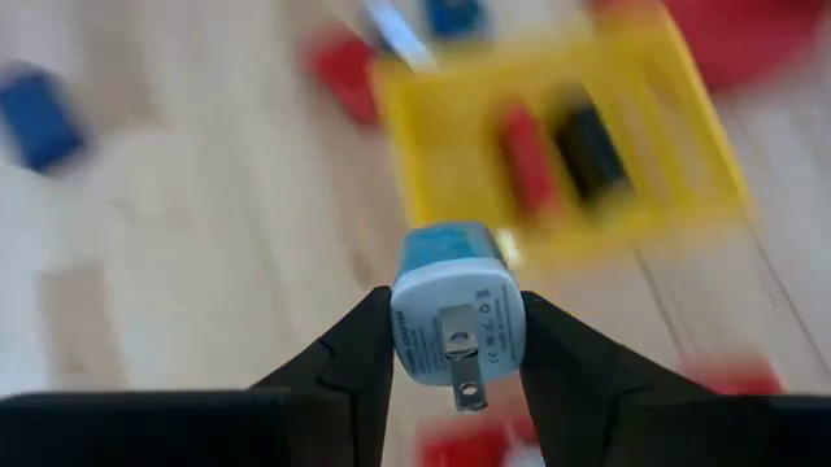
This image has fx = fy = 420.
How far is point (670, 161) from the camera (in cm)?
22.6
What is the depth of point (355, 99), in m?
0.249
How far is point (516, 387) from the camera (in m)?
0.227
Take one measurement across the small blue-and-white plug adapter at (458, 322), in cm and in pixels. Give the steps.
Actual size ≈ 4.5 cm
Edges: (450, 224), (467, 410)
Size in pixels = √((467 - 450)² + (410 - 224)²) = 187 px
